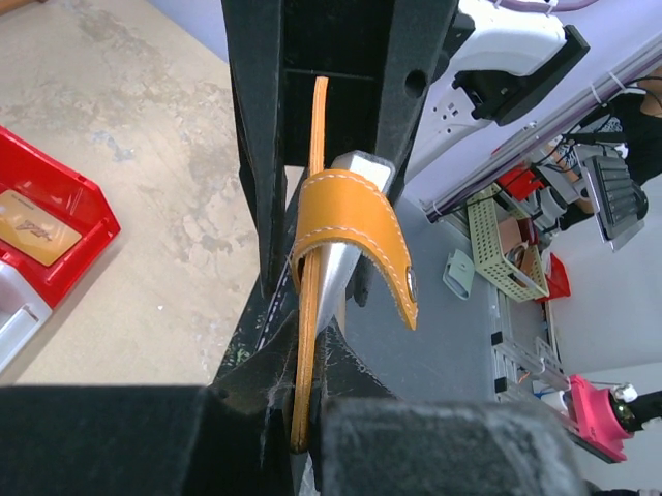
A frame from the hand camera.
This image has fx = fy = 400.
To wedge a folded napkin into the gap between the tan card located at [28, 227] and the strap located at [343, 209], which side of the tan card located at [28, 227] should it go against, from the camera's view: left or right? right
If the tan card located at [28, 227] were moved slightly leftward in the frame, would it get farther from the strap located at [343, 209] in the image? yes
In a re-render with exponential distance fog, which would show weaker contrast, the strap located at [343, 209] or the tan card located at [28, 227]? the tan card
